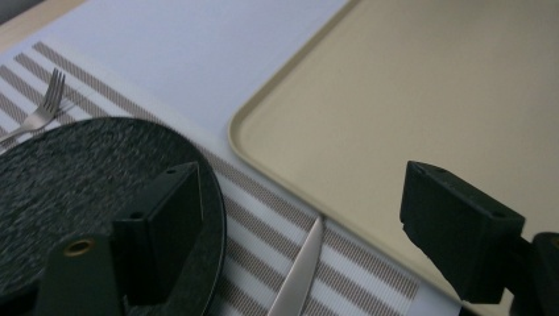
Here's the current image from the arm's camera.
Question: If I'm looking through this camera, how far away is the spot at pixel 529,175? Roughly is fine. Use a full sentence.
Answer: In camera coordinates, the spot at pixel 529,175 has a depth of 0.22 m.

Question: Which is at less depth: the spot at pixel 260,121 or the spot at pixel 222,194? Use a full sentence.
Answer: Comparing the spot at pixel 260,121 with the spot at pixel 222,194, the nearer to the camera is the spot at pixel 222,194.

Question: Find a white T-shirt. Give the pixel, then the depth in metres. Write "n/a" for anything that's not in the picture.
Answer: n/a

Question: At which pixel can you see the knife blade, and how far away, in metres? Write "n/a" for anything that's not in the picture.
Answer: 299,277, 0.19 m

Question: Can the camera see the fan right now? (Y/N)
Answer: N.

